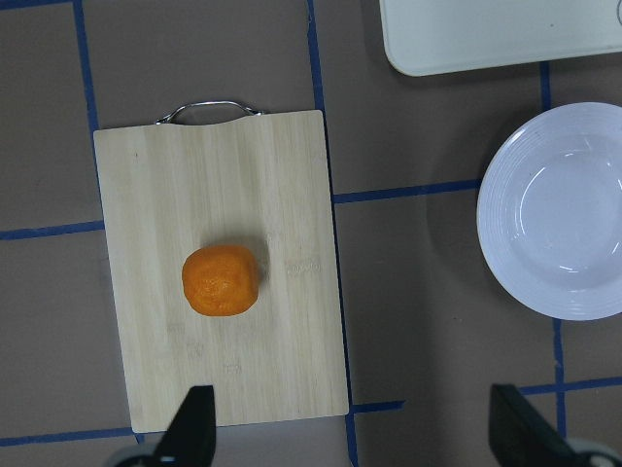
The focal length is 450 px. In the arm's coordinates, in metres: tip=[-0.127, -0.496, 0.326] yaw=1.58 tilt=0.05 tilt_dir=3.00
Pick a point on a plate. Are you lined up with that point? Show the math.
Plate: pixel (549, 201)
Going straight down, the gripper lands at: (325, 270)
Gap right in the image ≈ 0.240 m
Gap up in the image ≈ 0.070 m
Image right, in the arm's axes = (cos(yaw), sin(yaw)) = (cos(1.58), sin(1.58)) = (-0.009, 1.000)
Image up, in the arm's axes = (-sin(yaw), cos(yaw)) = (-1.000, -0.009)
Move = gap right * image right + gap up * image up = 0.240 * (-0.009, 1.000) + 0.070 * (-1.000, -0.009) = (-0.072, 0.239) m
Goal = tip + move = (-0.127, -0.496) + (-0.072, 0.239) = (-0.199, -0.257) m
Length of the move = sqrt((-0.072)^2 + 0.239^2) = 0.250 m
Lined up (within 0.02 m)? 0.250 >= 0.02, so no
